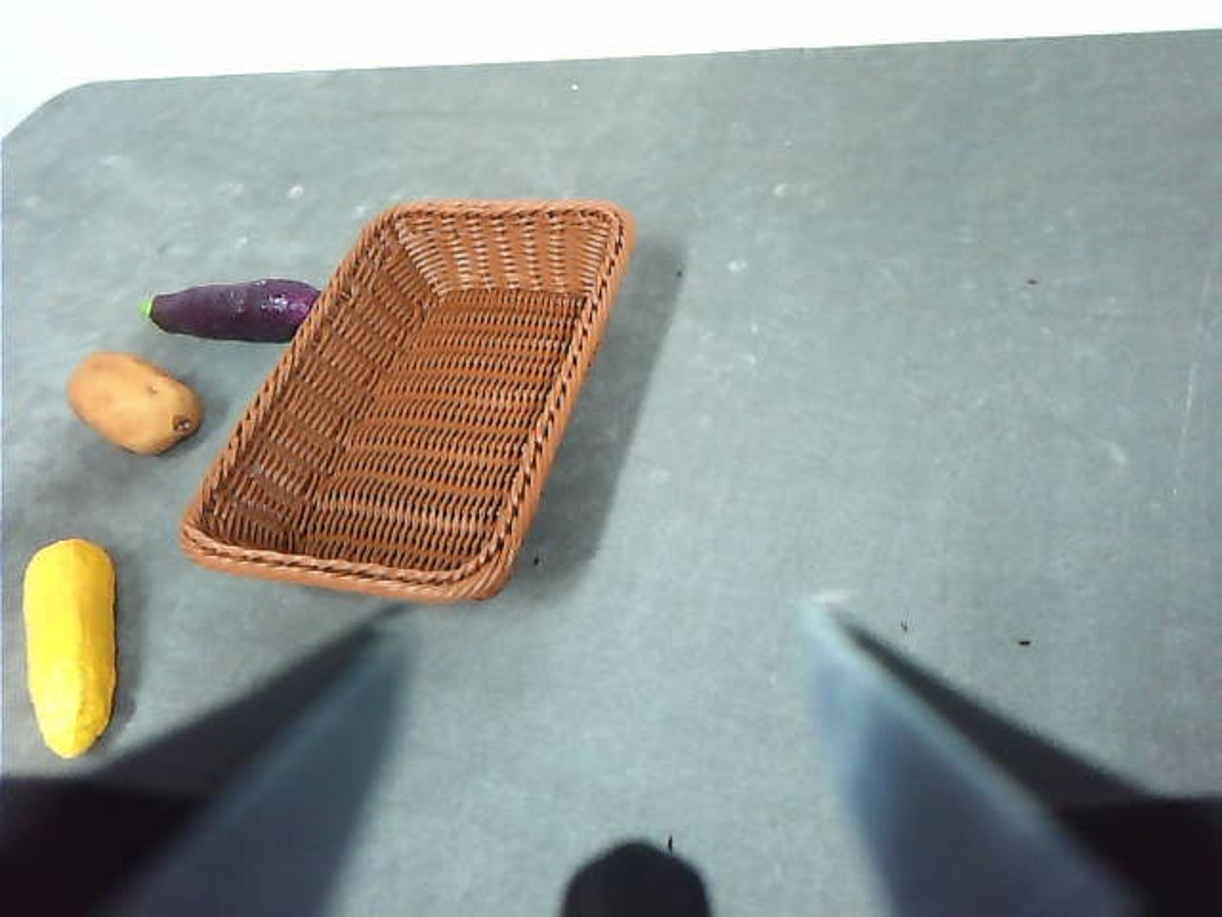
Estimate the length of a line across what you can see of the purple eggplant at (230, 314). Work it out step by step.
True size ≈ 3.7 cm
Edges: (230, 285), (230, 339)
Size in pixels = 339 − 285 = 54 px
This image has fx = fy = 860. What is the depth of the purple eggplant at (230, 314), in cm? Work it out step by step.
Depth = focal length × true size / size in pixels = 860 × 3.7 / 54 = 58.9 cm
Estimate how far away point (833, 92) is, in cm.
67.4
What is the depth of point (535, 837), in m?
0.382
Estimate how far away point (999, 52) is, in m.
0.666
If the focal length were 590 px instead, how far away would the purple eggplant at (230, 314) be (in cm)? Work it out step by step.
Depth = focal length × true size / size in pixels = 590 × 3.7 / 54 = 40.4 cm
